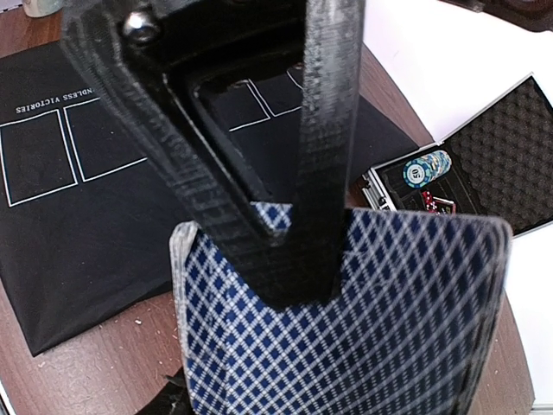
Question: distance from the surface at 487,105 to the surface at 91,316? In inches, please. Just the number.
Answer: 21.2

Question: distance from the surface at 220,214 to the surface at 275,129? In inches, please. Just the number.
Answer: 11.8

Question: distance from the surface at 247,57 to the surface at 435,25? In inches, please. Just the number.
Answer: 21.2

Question: Say whether the surface at 275,129 sits closer to the lens than the surface at 435,25 does.
Answer: yes

Question: Note to self: check how much farther the surface at 526,207 is from the camera than the surface at 91,316. In inches, please. Just the number.
Answer: 6.1

Question: How far away from the viewer does the surface at 247,57 sit? In inches, please. Just the number.
Answer: 2.6

Question: depth check: the surface at 220,214 vs the surface at 487,105, which is farther
Answer: surface at 487,105

